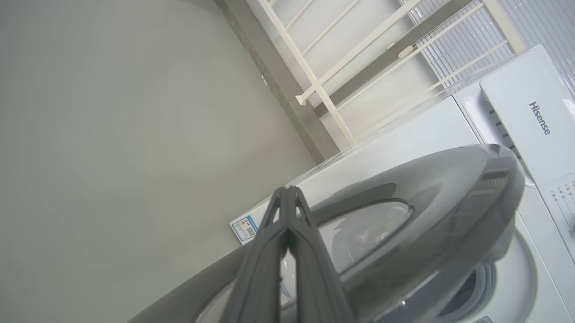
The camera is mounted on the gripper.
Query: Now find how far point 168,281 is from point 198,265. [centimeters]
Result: Roughly 8.8 centimeters in a straight line.
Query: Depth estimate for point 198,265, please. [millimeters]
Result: Roughly 622 millimeters from the viewpoint.
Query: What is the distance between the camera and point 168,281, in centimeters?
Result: It's roughly 54.9 centimeters from the lens.
